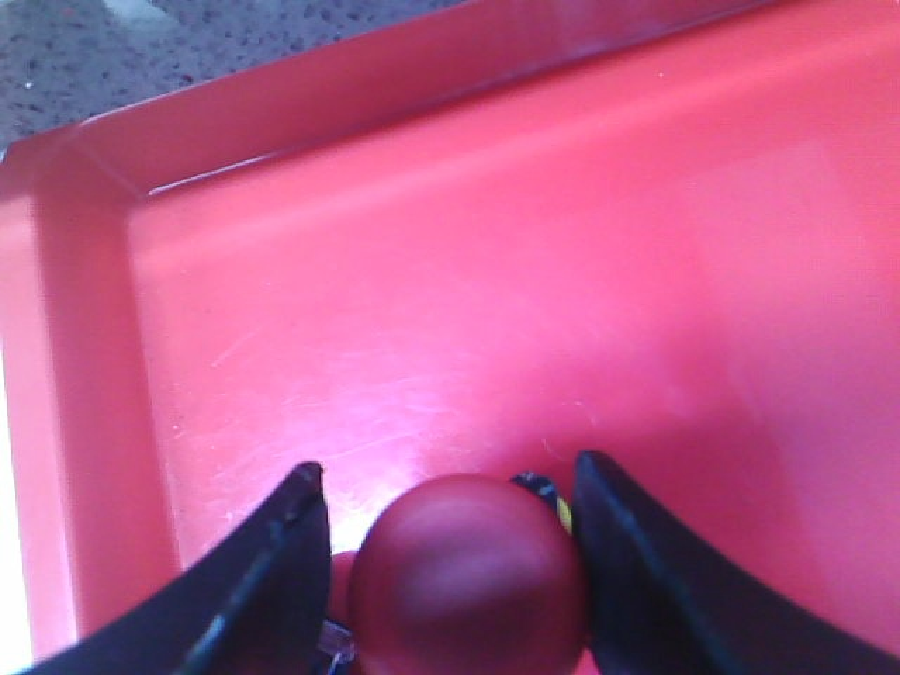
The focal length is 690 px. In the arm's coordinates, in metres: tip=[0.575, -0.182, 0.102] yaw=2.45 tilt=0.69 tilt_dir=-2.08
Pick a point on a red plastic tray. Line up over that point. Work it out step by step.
Red plastic tray: at (629, 253)
Spot straight below the gripper: (463, 511)
Offset right in the image: about 0.039 m
Offset up in the image: about 0.072 m
Image right, in the arm's axes = (cos(yaw), sin(yaw)) = (cos(2.45), sin(2.45)) = (-0.770, 0.638)
Image up, in the arm's axes = (-sin(yaw), cos(yaw)) = (-0.638, -0.770)
Move = offset right * image right + offset up * image up = 0.039 * (-0.770, 0.638) + 0.072 * (-0.638, -0.770) = (-0.076, -0.031) m
New position = tip + move = (0.575, -0.182) + (-0.076, -0.031) = (0.499, -0.213) m
Distance to move = sqrt((-0.076)^2 + (-0.031)^2) = 0.082 m
Lined up to begin with (within 0.02 m)? 0.082 >= 0.02, so no
